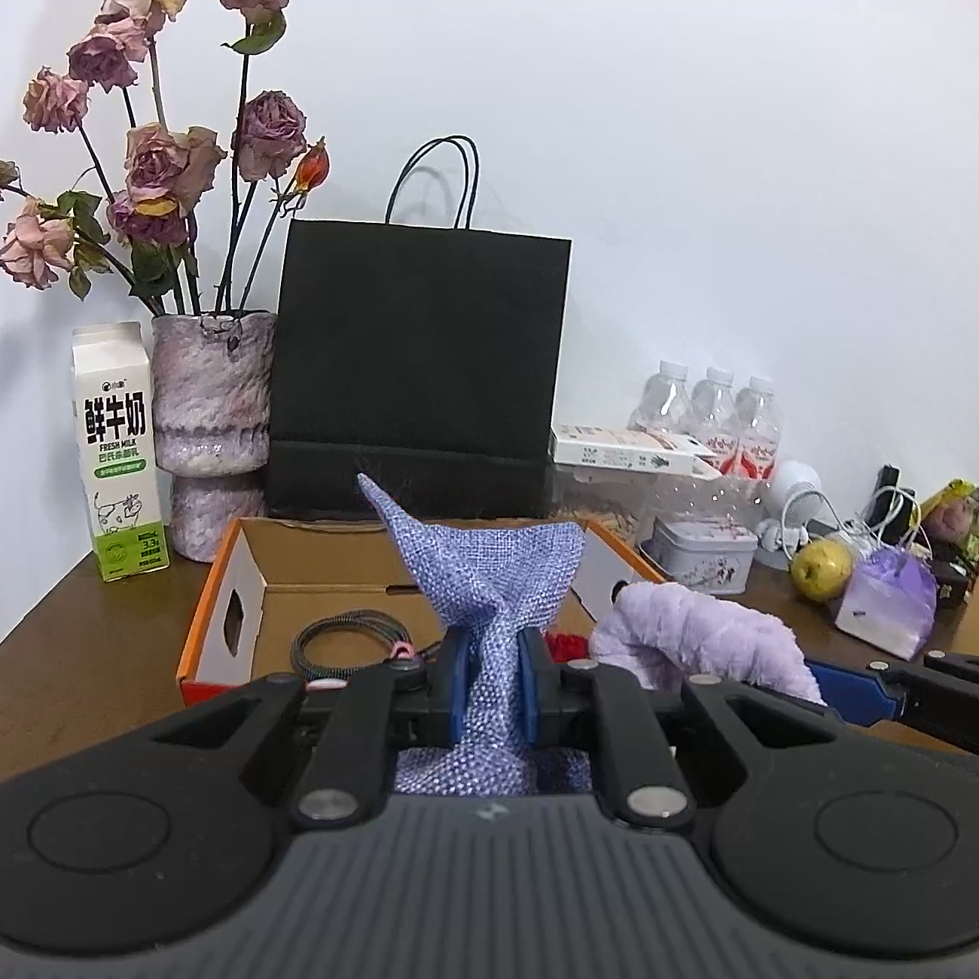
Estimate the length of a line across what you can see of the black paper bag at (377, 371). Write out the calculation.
Real span ~ 24.6 cm
Opposite edges: (274, 366), (553, 382)
Span in pixels = sqrt((553 - 274)**2 + (382 - 366)**2) = 279 px
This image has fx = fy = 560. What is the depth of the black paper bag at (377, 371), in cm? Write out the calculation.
Distance from the camera = focal length * real span / span in pixels = 560 * 24.6 / 279 = 49.4 cm
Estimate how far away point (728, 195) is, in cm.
55.1
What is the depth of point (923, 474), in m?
0.72
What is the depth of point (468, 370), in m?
0.48
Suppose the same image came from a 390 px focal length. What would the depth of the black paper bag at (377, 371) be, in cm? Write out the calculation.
Distance from the camera = focal length * real span / span in pixels = 390 * 24.6 / 279 = 34.4 cm
